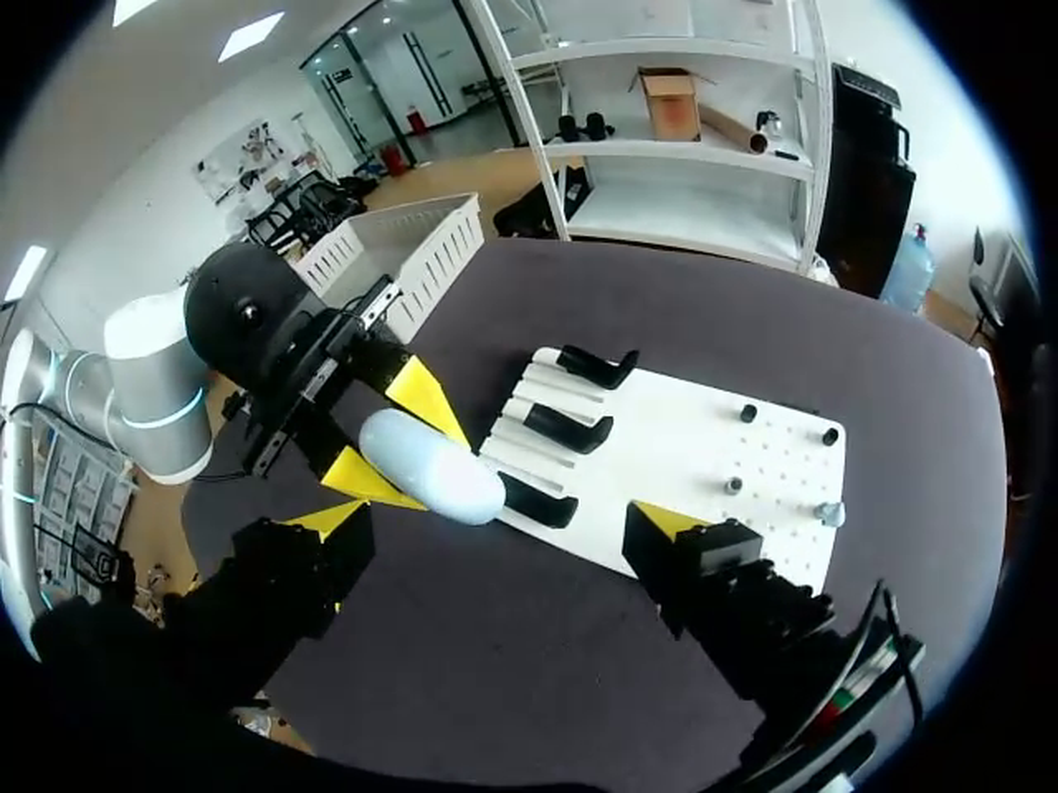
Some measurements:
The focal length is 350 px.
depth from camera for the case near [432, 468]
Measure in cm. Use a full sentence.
The distance from the camera to the case near [432, 468] is 10.3 centimetres.
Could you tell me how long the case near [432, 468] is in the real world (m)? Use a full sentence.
In real life, the case near [432, 468] is about 0.056 metres long.
